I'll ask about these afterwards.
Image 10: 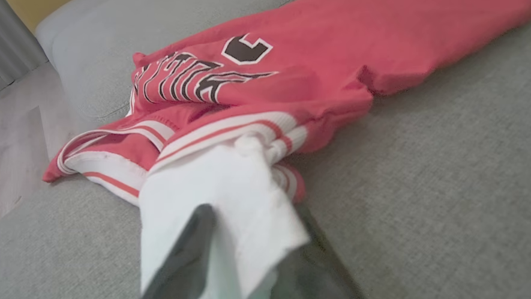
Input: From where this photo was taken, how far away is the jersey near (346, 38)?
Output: 188mm
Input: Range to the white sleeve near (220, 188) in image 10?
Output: 106mm
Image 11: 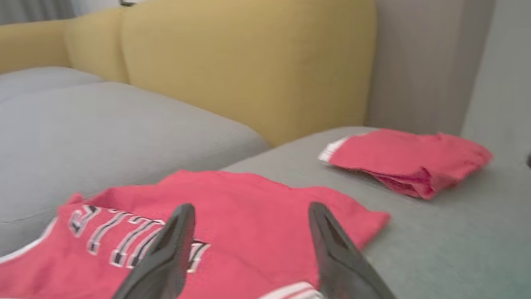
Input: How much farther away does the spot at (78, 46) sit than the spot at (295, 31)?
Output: 1248mm
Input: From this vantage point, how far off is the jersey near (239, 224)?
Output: 279mm
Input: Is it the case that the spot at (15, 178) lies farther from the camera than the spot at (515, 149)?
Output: no
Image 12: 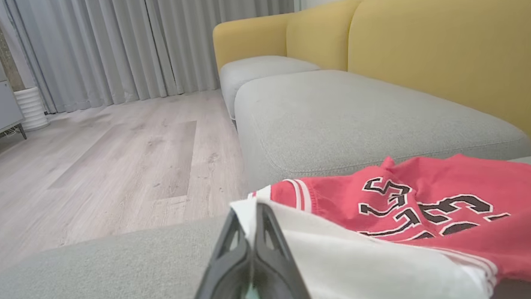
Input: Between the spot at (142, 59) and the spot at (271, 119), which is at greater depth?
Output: the spot at (142, 59)
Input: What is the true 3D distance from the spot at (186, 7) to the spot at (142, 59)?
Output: 713mm
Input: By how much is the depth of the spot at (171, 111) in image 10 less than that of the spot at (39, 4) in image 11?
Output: 2484mm
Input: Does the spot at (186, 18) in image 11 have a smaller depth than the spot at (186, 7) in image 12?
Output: yes
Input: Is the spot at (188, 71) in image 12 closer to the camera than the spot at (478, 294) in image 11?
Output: no
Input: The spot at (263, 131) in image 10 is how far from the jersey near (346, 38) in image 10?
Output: 108mm
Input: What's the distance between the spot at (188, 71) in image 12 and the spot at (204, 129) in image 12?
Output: 1601mm
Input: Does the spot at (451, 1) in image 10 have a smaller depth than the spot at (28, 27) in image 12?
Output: yes
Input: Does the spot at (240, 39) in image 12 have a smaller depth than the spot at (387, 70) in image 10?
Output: no
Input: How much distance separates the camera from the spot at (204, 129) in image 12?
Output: 2006mm
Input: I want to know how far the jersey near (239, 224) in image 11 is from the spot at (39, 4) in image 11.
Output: 3454mm
